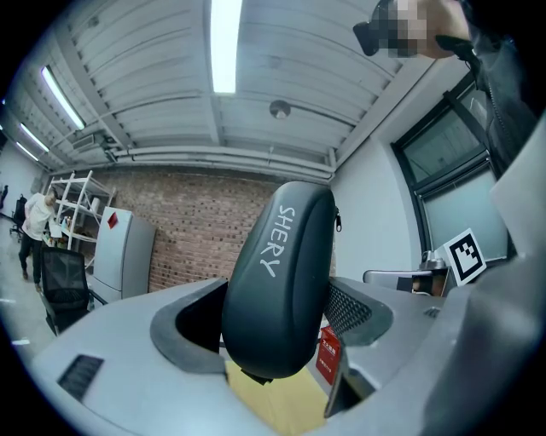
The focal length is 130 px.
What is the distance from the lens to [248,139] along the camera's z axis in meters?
1.754

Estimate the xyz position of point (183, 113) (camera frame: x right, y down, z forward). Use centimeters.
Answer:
(-122.7, -138.4, 123.7)

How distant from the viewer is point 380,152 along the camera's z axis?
3.724ft

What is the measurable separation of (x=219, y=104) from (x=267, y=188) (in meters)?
1.323

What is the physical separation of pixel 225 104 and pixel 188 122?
654 millimetres

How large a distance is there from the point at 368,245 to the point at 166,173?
3.046m

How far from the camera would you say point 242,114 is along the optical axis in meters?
1.361

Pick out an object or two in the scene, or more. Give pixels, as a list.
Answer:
- glasses case (276, 282)

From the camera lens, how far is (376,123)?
1.067 m

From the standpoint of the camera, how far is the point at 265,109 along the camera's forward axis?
1.294 meters

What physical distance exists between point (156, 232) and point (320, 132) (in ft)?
8.796

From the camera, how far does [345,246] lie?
1659 mm

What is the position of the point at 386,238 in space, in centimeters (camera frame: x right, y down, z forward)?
(110.3, 21.9, 104.1)

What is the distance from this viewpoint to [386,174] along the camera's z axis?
3.534 ft

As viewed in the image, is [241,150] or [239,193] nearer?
[241,150]

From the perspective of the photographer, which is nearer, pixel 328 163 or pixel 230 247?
pixel 230 247

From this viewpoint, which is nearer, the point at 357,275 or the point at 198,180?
the point at 357,275

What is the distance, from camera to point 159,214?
1.497 metres
